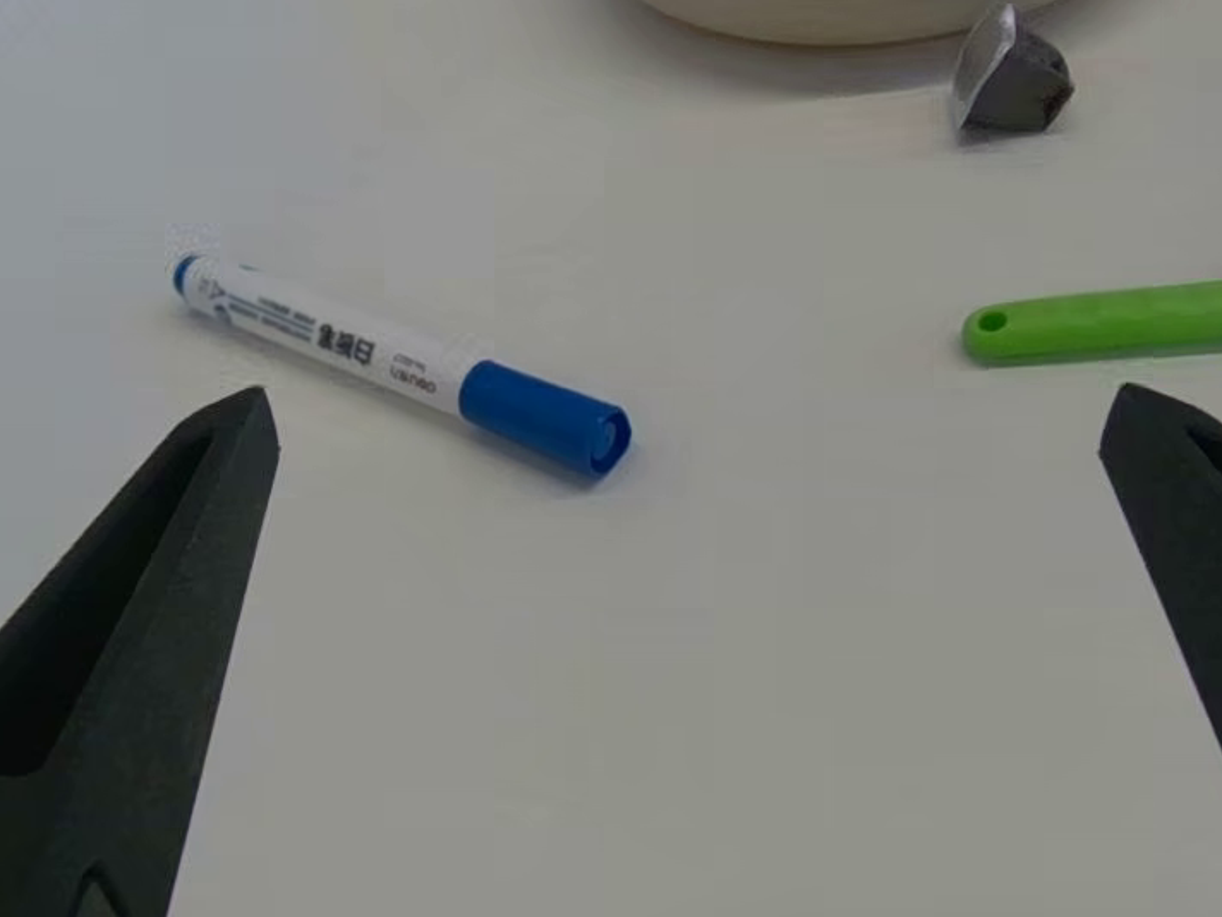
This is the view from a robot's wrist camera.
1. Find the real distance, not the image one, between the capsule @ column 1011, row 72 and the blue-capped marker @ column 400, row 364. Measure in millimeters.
Somewhere around 181mm.
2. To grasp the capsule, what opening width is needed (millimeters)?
Maybe 35mm.
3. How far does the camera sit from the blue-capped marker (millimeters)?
I'd estimate 268mm.
